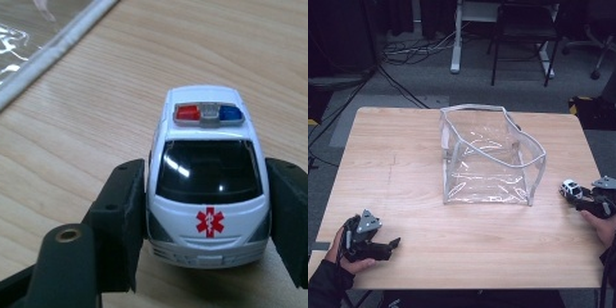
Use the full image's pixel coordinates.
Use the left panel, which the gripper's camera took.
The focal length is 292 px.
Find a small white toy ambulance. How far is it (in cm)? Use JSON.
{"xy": [208, 166], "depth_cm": 8.4}
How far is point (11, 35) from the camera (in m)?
0.191
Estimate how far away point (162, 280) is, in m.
0.109
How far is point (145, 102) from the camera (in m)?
0.159
